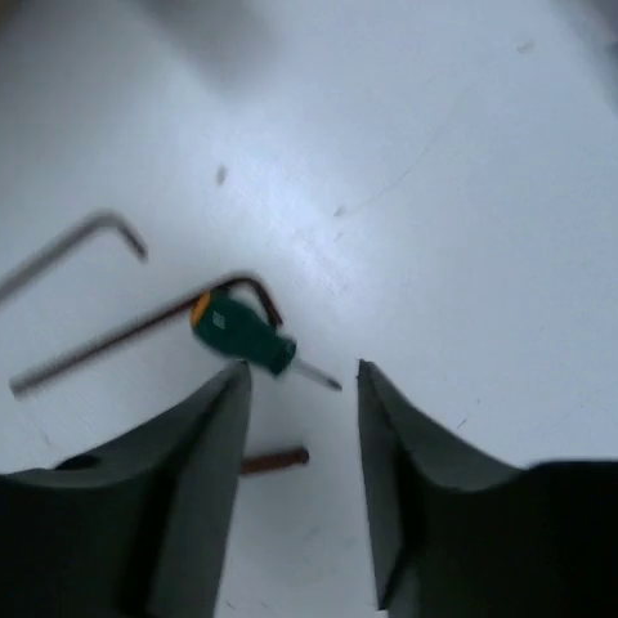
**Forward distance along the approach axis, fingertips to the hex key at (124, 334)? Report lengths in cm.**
10.3

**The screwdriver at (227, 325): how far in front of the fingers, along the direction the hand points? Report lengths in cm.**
9.6

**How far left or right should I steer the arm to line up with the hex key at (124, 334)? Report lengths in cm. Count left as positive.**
11.6

